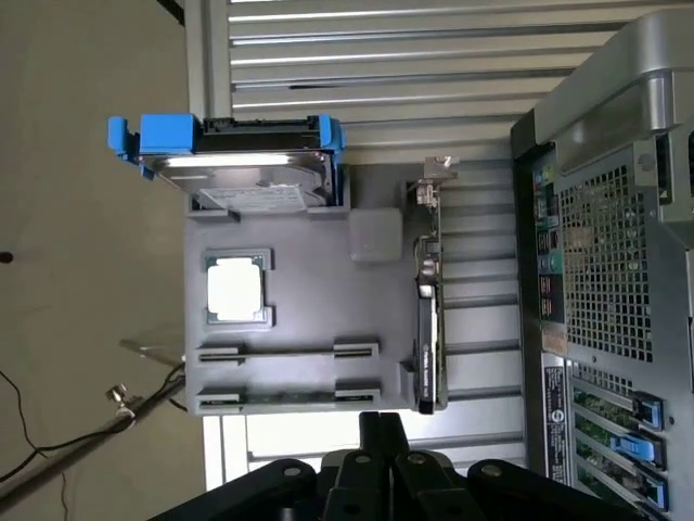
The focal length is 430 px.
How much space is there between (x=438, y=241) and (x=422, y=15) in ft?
0.754

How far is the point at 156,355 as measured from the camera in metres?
1.198

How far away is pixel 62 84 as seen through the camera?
49.21 inches

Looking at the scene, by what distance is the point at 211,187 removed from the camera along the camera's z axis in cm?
26.0

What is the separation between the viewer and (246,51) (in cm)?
37.8

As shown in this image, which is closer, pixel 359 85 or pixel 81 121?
pixel 359 85

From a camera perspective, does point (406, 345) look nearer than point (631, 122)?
No

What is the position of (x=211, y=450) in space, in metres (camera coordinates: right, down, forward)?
(-0.114, 0.157, 0.360)

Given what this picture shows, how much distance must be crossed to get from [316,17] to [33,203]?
3.994 feet

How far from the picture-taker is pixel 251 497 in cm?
9.0

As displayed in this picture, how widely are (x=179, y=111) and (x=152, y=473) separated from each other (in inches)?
41.02

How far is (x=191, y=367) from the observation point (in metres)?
0.354

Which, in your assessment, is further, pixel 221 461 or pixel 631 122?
pixel 221 461

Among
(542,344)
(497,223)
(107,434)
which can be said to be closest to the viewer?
(542,344)

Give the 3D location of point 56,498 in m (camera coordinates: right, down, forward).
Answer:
(-0.813, 0.655, 1.186)

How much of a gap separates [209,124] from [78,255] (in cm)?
122.2

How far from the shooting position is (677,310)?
0.681 ft

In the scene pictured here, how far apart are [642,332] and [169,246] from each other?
1.194 meters

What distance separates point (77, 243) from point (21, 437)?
1.855 ft

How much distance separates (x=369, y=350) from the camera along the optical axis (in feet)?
1.103

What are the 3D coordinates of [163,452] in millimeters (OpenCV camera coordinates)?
(-515, 525, 1192)

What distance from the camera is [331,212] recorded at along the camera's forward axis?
32.7 centimetres

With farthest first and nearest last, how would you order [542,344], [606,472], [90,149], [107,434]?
[90,149] → [107,434] → [542,344] → [606,472]
